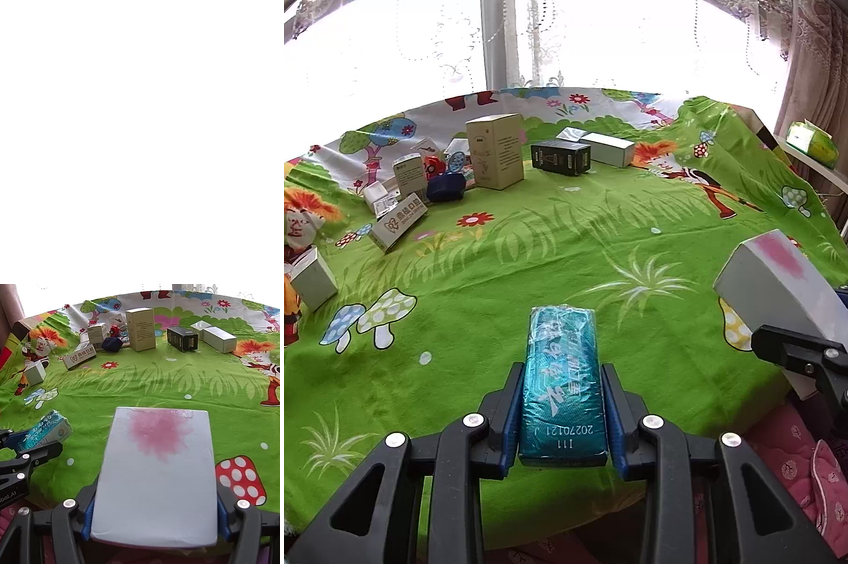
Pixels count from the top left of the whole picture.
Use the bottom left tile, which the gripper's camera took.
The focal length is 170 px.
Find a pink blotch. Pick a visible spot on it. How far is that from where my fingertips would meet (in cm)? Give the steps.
Where the fingertips would meet: pixel (158, 472), depth ≈ 12.9 cm
Pink blotch: pixel (159, 433), depth ≈ 10.4 cm
Forward = object depth - fingertip depth = 10.4 - 12.9 = -2.5 cm
Right of the fingertips ≈ 0.0 cm
Down from the fingertips ≈ -3.2 cm
Straight-line distance = √(forward² + right² + down²) = √((-2.5)² + 0.0² + (-3.2)²) = 4.1 cm
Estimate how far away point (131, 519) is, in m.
0.073
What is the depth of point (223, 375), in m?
0.274
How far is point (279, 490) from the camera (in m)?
0.132
